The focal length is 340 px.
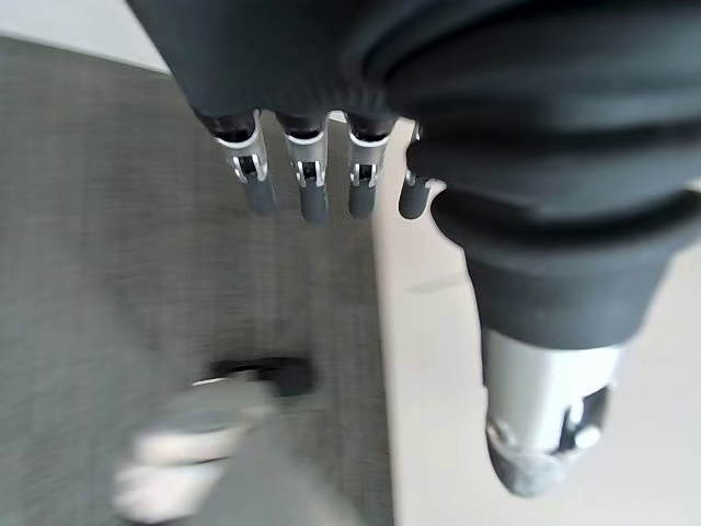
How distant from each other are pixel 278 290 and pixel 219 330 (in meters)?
0.13

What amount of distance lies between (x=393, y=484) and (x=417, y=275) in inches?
16.46

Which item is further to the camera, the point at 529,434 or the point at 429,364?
the point at 429,364

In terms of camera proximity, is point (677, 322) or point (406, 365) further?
point (406, 365)

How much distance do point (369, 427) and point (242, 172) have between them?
2.064 ft

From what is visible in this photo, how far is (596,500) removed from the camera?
14.45 inches

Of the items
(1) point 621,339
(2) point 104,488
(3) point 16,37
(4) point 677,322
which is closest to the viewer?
(1) point 621,339

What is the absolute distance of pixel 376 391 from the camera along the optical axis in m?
0.70

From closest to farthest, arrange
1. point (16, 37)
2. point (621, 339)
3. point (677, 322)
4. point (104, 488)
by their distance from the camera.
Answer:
point (621, 339), point (677, 322), point (104, 488), point (16, 37)

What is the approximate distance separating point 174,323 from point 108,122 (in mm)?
381

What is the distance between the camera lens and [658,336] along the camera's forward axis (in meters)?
0.32

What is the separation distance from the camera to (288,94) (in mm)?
73

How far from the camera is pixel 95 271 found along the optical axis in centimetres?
55.6

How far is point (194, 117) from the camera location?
671 mm

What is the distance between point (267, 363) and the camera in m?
0.63

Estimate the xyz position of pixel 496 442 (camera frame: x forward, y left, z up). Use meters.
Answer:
(0.063, -0.026, -0.029)

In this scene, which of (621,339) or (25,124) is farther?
(25,124)

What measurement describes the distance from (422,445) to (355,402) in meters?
0.15

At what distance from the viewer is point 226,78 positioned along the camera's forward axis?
2.81 inches

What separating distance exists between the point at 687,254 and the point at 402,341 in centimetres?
50.6

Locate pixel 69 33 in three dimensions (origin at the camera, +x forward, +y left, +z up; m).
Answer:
(0.585, 0.501, 0.438)

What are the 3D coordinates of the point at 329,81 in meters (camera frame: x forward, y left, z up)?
(0.066, 0.005, 0.039)

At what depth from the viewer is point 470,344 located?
55.3cm
